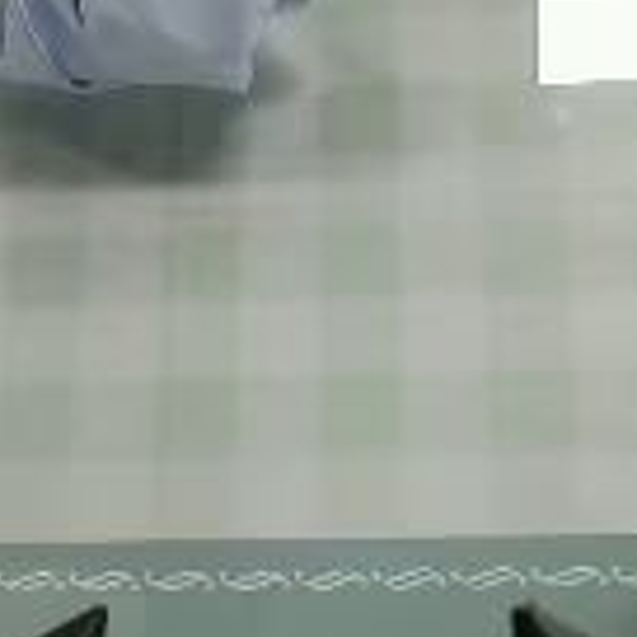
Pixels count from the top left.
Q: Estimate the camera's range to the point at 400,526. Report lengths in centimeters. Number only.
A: 49.3
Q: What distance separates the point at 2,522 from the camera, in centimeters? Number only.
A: 51.0
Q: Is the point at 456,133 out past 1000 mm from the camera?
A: no
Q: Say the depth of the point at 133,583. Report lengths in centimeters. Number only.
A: 49.3
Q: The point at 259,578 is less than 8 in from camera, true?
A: no
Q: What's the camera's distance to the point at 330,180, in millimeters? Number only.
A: 566
